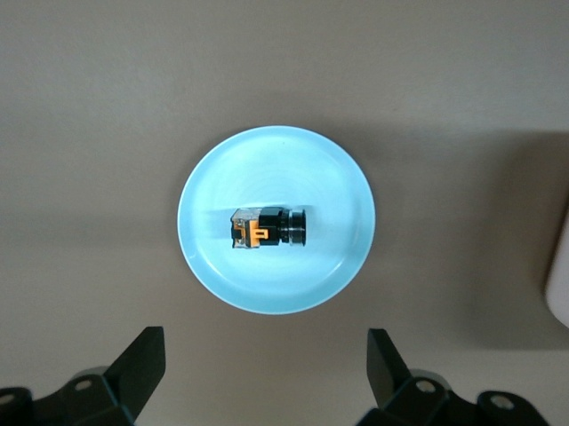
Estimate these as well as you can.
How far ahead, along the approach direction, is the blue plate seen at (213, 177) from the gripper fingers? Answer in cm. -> ~16.6 cm
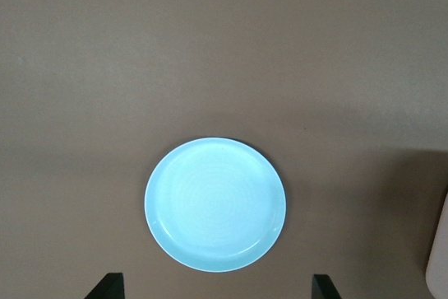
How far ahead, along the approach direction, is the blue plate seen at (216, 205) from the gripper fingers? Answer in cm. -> ~27.2 cm
